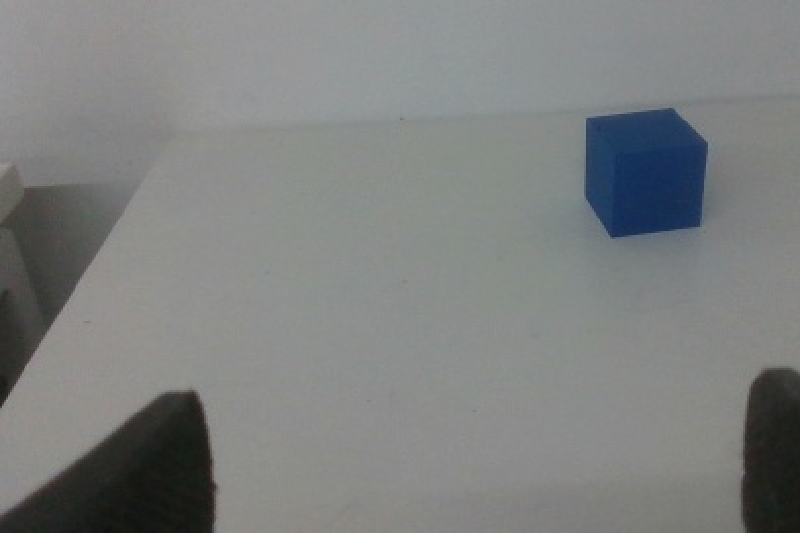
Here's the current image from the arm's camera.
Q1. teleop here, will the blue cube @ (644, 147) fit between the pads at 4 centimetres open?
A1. Nope.

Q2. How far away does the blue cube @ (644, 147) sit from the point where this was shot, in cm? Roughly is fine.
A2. Roughly 46 centimetres.

